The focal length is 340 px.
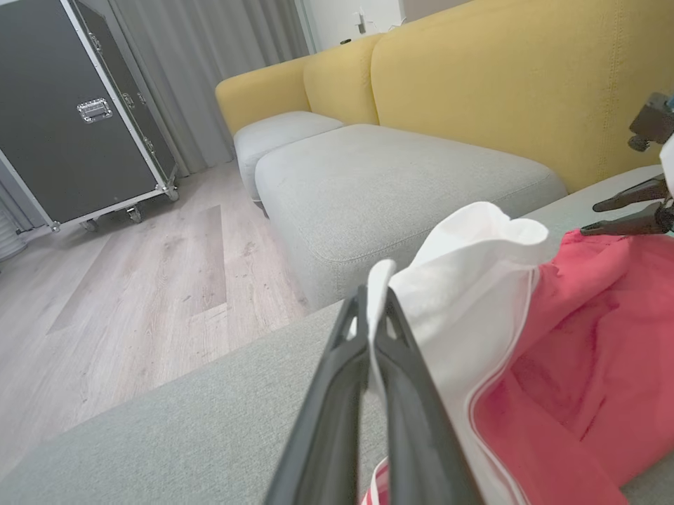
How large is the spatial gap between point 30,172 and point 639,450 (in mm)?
2795

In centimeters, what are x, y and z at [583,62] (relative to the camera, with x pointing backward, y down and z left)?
(-59.4, -35.5, -45.7)

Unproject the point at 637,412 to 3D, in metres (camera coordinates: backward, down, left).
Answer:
(-0.190, 0.102, -0.191)

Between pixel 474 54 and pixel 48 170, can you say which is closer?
pixel 474 54

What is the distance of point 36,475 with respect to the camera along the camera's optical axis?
0.34 m

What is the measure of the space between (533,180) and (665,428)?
57.4 centimetres

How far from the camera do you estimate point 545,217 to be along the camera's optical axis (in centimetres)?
47.4

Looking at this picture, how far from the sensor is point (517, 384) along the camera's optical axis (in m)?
0.21

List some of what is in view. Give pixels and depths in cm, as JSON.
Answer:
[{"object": "black flight case", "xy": [48, 112], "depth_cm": 200.8}]

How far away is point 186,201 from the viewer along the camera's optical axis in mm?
2519

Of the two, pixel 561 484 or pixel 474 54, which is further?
pixel 474 54

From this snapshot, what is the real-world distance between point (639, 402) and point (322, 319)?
1.035 ft

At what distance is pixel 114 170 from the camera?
221.9 cm

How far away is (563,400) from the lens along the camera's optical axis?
0.667 feet

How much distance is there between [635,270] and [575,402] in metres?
0.16

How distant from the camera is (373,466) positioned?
0.710 feet

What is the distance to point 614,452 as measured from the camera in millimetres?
176

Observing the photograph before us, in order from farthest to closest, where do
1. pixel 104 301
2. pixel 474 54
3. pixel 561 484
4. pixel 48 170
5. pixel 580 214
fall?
pixel 48 170 → pixel 104 301 → pixel 474 54 → pixel 580 214 → pixel 561 484
